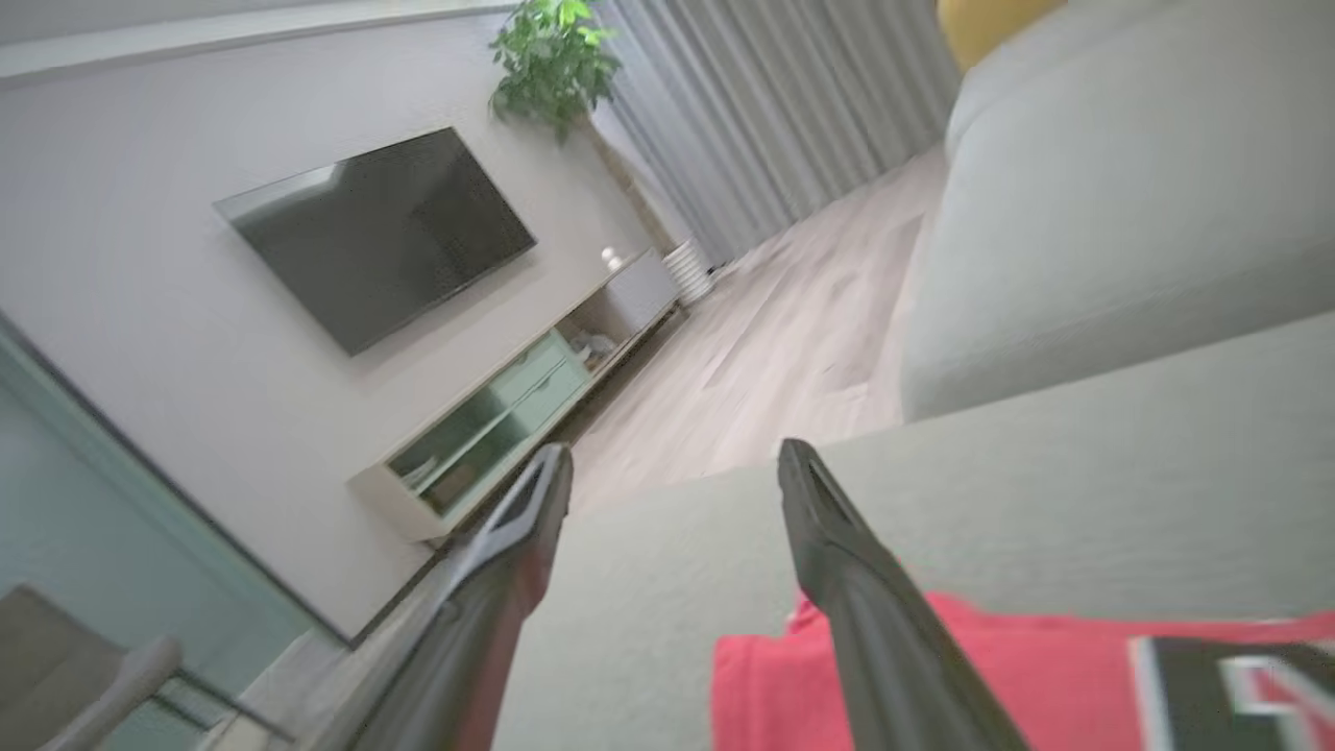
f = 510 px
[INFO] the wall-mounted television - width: 0.7 meters
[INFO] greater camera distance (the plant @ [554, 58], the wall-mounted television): the plant
